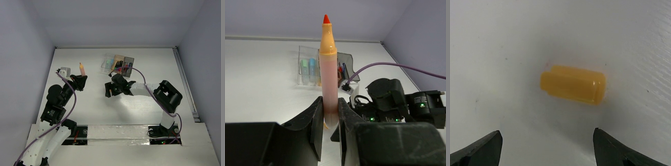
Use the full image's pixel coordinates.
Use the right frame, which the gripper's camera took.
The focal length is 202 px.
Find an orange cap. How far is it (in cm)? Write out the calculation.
Location: (573, 84)
Edge pixels: (540, 77), (605, 90)
Span in the image = sqrt((605 - 540)^2 + (90 - 77)^2) = 66 px
True span ≈ 4.9 cm
Depth = focal length * true span / span in the image = 202 * 4.9 / 66 = 15.0 cm
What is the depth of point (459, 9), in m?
0.18
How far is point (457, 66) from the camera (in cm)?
19.6
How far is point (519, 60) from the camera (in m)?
0.17
